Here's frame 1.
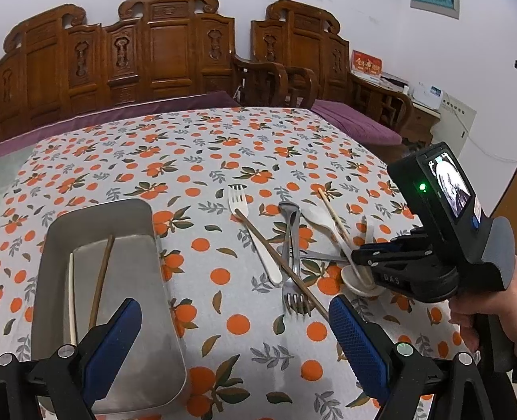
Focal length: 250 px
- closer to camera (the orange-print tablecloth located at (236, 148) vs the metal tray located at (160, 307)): metal tray
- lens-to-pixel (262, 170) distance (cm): 42
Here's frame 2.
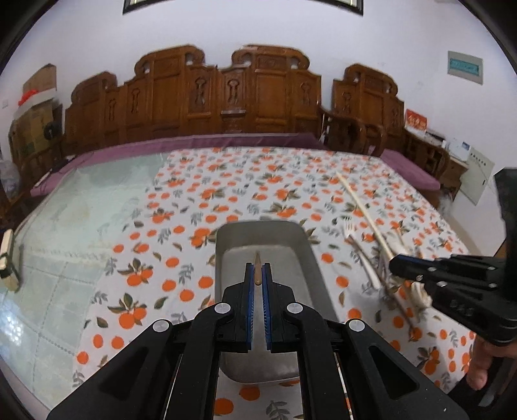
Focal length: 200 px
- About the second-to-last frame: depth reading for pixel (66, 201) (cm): 30
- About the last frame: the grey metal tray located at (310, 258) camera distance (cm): 26
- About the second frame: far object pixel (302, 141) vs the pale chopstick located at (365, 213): pixel (302, 141)
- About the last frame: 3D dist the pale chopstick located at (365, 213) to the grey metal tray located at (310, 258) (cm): 24
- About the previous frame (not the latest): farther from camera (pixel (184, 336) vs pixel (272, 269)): pixel (272, 269)
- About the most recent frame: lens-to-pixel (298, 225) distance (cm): 28
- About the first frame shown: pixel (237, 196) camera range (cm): 35
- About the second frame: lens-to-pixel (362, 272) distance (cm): 28
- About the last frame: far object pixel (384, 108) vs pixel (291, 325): pixel (384, 108)
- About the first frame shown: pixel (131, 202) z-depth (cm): 24
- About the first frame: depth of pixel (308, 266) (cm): 28
